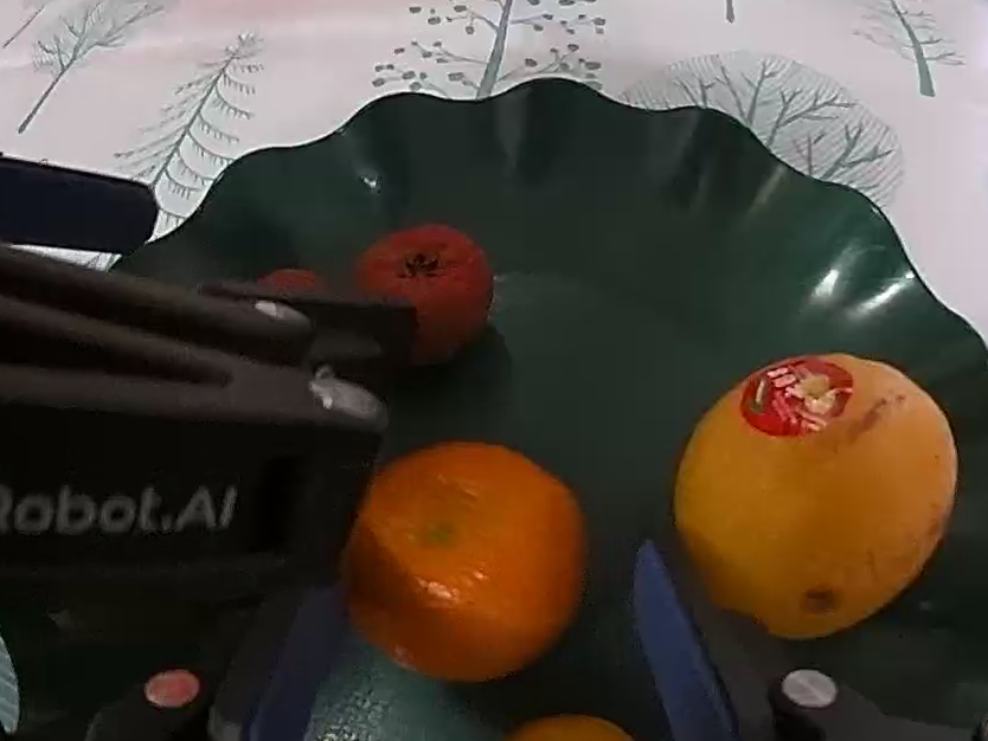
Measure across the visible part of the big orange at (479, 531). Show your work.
Actual size ≈ 4.5 cm
Edges: (428, 678), (508, 449)
Size in pixels = √((508 − 428)² + (678 − 449)²) = 243 px
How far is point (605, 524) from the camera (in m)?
0.153
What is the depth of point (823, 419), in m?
0.109
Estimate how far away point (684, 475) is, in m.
0.130
